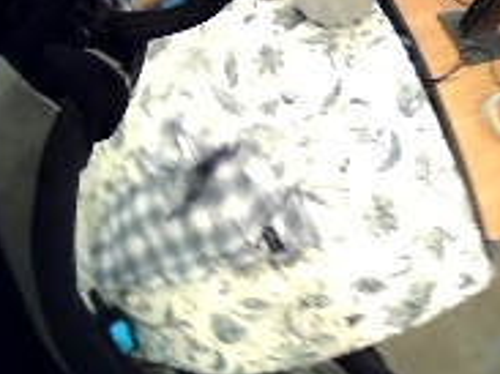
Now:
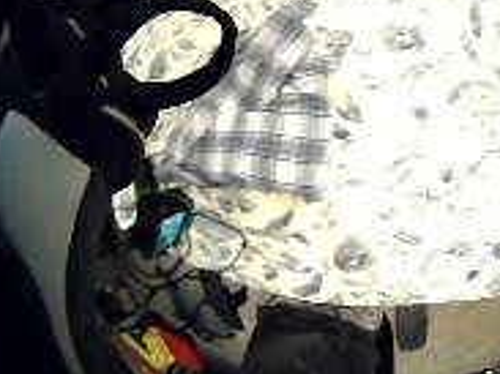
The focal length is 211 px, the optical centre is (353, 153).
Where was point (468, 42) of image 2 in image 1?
[227, 98]
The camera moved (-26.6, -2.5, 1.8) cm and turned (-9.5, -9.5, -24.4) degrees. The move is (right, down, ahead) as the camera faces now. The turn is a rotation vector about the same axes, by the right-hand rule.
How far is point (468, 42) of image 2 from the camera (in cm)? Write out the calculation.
Match in image 1: (227, 98)
Lens distortion: too large to triangulate
Estimated depth ~ 27.9 cm
